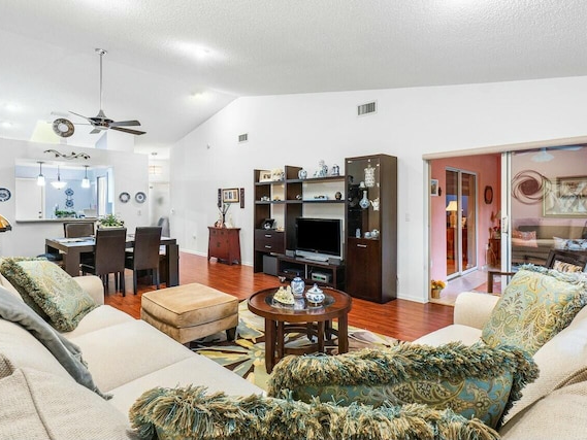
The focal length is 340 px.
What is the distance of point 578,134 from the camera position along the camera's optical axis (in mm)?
3449

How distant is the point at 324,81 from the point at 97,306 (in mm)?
3884

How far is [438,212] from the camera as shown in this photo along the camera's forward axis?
5455mm

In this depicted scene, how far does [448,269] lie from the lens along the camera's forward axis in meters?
6.10

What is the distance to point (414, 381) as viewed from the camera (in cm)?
75

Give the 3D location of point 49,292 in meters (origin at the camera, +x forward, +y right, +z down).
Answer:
(2.16, -1.55, 0.46)

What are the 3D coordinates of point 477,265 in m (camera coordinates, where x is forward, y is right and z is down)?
(6.80, 3.62, 0.90)

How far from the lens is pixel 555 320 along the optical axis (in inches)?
60.4

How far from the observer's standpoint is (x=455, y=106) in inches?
166

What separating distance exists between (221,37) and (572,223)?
430cm

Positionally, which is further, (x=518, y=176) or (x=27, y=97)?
(x=27, y=97)

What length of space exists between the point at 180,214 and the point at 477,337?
27.9 feet

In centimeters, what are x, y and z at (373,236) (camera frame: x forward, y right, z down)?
(459, 107, 22)

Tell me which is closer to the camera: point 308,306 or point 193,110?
point 308,306

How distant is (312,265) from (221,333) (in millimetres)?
2173

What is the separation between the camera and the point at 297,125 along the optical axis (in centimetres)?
604

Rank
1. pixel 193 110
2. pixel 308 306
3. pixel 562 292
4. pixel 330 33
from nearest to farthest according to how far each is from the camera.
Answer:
1. pixel 562 292
2. pixel 308 306
3. pixel 330 33
4. pixel 193 110

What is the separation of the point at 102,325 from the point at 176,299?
26.4 inches

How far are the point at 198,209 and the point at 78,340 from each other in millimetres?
6811

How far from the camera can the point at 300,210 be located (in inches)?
238

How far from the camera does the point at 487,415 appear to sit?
2.51 ft

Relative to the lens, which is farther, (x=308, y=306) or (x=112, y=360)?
(x=308, y=306)

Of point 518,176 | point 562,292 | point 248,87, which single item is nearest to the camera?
point 562,292
